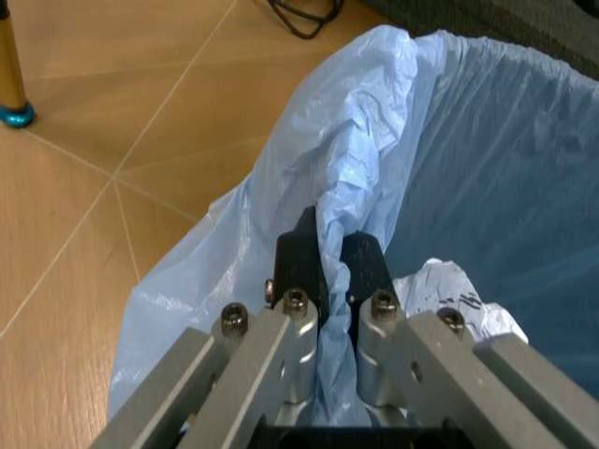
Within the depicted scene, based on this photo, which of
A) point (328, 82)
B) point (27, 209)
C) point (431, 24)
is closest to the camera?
point (328, 82)

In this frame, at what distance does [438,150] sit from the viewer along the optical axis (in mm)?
165

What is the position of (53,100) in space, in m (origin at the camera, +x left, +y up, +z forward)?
(0.294, 0.111, 0.359)

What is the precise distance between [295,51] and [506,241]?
44.4 cm

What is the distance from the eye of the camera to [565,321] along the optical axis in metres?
0.181

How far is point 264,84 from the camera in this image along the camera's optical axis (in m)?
0.477

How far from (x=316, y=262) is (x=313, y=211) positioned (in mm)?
18

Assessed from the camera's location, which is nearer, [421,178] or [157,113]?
[421,178]

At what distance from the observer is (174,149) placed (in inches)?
14.86

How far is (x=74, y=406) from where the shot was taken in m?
0.242

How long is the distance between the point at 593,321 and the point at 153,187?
1.270 feet

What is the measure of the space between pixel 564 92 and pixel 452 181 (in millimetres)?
58

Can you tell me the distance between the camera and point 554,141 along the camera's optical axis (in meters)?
0.153

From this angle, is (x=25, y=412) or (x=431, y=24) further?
(x=431, y=24)

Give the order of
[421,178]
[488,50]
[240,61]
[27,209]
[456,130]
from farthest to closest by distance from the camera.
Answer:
[240,61]
[27,209]
[421,178]
[456,130]
[488,50]

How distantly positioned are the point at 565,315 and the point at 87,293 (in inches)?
14.73

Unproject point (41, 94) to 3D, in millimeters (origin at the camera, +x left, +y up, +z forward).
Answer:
(308, 116, 358)

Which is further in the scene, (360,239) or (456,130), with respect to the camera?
(456,130)

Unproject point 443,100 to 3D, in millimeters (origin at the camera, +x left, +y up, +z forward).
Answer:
(-70, 44, 143)

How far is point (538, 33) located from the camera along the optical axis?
0.639 m

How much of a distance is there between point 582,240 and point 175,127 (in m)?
0.404

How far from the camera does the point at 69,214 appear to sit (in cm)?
30.6

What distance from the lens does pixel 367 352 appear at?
0.086 meters
